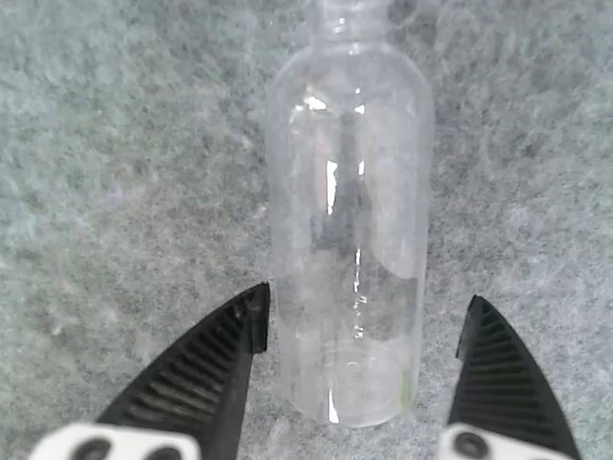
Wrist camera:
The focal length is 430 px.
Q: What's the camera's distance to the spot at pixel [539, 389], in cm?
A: 9.2cm.
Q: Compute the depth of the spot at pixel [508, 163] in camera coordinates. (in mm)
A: 141mm.
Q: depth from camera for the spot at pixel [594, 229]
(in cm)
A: 15.2cm.
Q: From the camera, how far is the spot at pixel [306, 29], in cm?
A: 12.3cm.
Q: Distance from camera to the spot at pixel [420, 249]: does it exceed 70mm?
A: Yes.
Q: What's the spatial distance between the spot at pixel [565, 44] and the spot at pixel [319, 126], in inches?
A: 3.2in.
